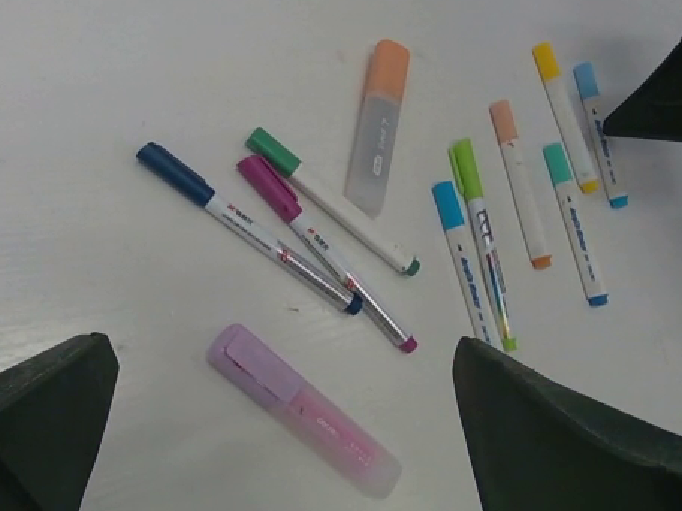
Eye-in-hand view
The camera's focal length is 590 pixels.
What is the depth value of the orange-capped highlighter near (379, 127)?
(A) 22.5 cm
(B) 35.4 cm
B
What is the depth value of the spot at pixel (358, 305)?
(A) 17.3 cm
(B) 32.0 cm
(C) 9.4 cm
B
What is the depth value of the pink highlighter near (301, 413)?
(A) 45.0 cm
(B) 28.0 cm
(C) 72.4 cm
(D) 116.4 cm
B
What is the depth value of the spot at pixel (45, 215)?
(A) 25.9 cm
(B) 17.8 cm
A
What is the depth value of the spot at pixel (165, 489)?
(A) 6.6 cm
(B) 12.9 cm
(C) 25.1 cm
(D) 48.9 cm
C
